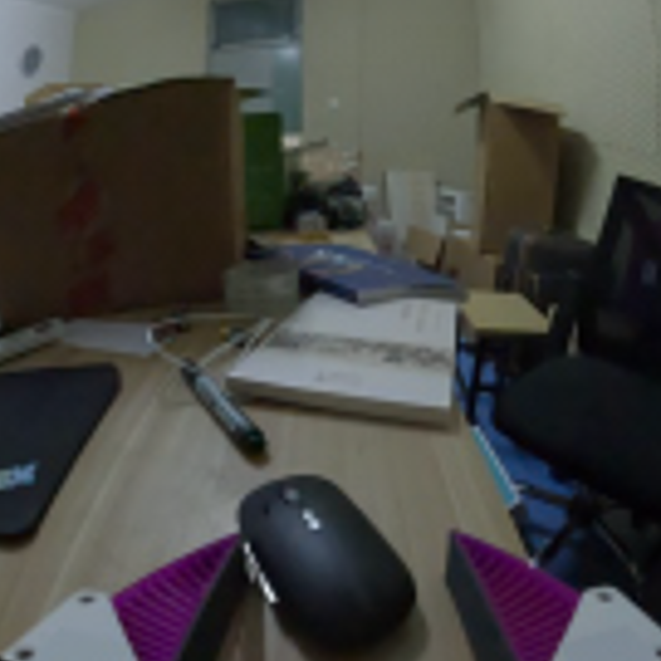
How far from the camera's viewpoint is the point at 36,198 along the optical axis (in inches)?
18.46

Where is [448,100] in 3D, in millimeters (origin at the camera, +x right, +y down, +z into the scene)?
(996, -2031, 3240)

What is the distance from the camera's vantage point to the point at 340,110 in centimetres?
334.3

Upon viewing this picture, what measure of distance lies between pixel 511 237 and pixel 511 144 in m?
0.488

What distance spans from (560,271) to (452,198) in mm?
1764

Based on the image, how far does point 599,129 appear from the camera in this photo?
1.500 m

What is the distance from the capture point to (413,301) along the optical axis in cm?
50.2

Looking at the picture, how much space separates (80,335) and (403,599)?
0.495m

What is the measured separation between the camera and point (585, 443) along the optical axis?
0.651 metres

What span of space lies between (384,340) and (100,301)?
40.8cm

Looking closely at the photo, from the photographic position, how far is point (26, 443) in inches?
10.36

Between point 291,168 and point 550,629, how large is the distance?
1.240 metres

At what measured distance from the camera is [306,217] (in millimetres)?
987

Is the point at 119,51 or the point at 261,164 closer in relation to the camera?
the point at 261,164

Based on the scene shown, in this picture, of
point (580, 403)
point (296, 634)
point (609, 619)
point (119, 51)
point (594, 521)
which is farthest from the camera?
point (119, 51)

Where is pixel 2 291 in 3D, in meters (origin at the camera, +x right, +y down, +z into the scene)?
(-0.502, -0.076, 0.509)

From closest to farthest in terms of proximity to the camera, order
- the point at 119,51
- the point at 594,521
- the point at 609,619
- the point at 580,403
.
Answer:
the point at 609,619 → the point at 580,403 → the point at 594,521 → the point at 119,51

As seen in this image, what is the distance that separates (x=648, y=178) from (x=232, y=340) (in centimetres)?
165.6

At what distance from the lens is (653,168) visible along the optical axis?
1.177 m

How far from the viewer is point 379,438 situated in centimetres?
28.4

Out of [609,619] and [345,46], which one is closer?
[609,619]

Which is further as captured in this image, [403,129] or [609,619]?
[403,129]

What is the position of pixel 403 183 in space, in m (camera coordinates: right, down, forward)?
(0.575, -1.182, 3.249)
